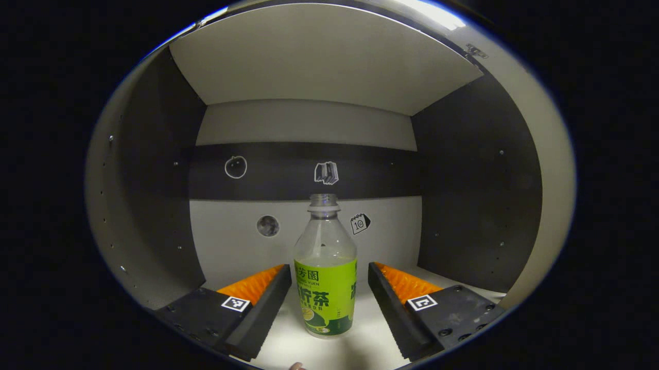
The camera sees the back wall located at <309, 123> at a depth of 29.9 cm.
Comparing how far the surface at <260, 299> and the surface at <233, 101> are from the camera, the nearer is the surface at <260, 299>.
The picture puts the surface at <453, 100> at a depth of 20.5 cm.
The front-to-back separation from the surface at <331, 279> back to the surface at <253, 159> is 14.8 cm.
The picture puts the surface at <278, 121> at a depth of 28.7 cm.
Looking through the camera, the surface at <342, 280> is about 12.5 cm away.
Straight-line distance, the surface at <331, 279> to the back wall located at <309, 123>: 29.5 cm.
